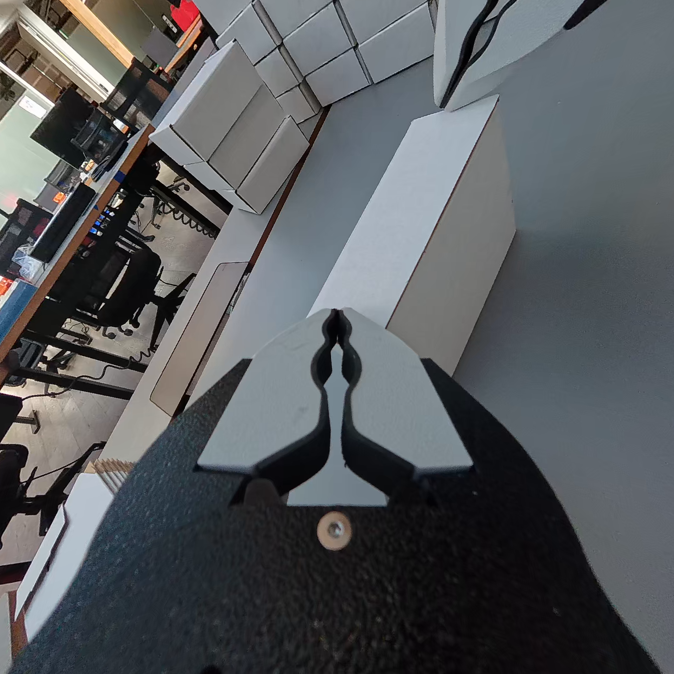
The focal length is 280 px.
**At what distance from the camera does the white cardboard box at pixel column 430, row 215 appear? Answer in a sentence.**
The image puts the white cardboard box at pixel column 430, row 215 at a depth of 14.3 cm.

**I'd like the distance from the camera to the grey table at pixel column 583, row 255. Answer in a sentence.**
The depth at the grey table at pixel column 583, row 255 is 19.2 cm.

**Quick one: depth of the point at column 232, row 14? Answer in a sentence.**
The camera is separated from the point at column 232, row 14 by 43.4 cm.

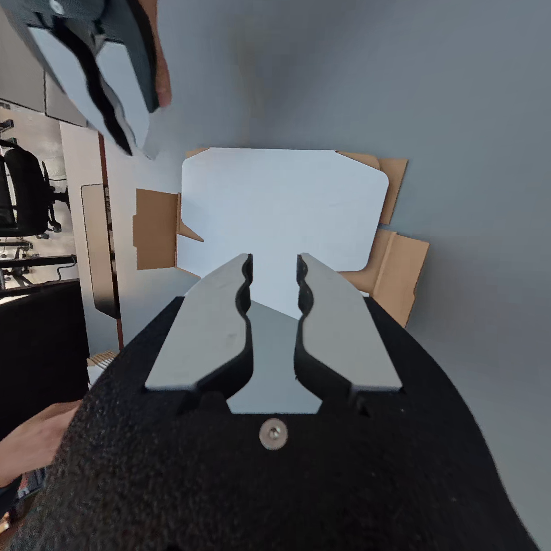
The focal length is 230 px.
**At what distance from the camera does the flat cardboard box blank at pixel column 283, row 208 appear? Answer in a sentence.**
The image puts the flat cardboard box blank at pixel column 283, row 208 at a depth of 22.8 cm.

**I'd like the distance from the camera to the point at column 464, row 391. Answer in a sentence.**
The depth at the point at column 464, row 391 is 17.1 cm.

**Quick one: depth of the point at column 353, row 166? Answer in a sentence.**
The camera is separated from the point at column 353, row 166 by 18.8 cm.

